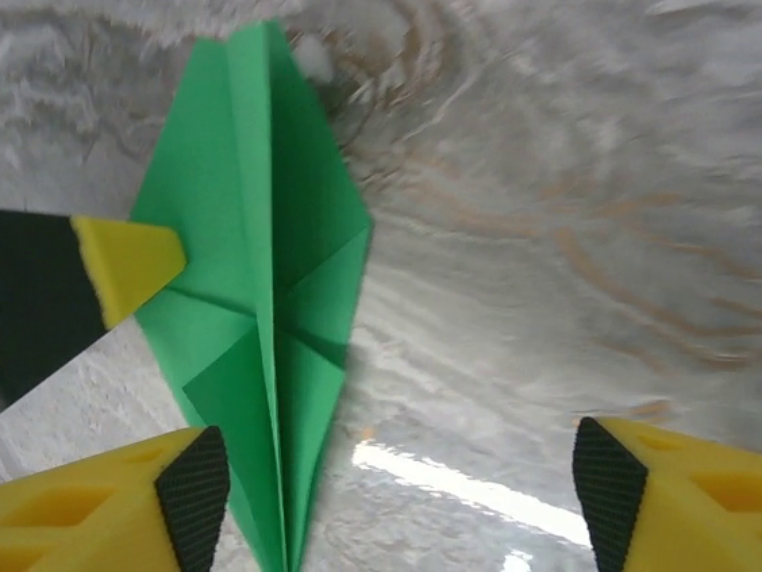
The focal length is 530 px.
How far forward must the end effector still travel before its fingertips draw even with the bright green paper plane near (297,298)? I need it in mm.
86 millimeters
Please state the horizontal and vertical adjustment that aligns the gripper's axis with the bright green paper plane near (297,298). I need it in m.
0.033 meters to the left, 0.020 meters down
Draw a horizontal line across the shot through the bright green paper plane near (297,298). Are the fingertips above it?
no
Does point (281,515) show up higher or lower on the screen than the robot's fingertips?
lower
